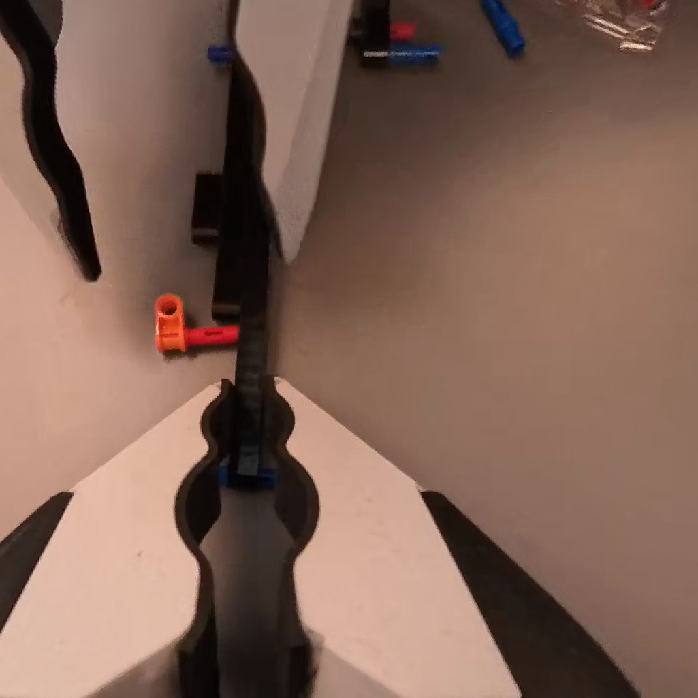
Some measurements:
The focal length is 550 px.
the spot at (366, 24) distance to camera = 20.0 centimeters
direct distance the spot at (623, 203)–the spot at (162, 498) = 16.1 centimeters
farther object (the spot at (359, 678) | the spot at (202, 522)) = The spot at (202, 522)
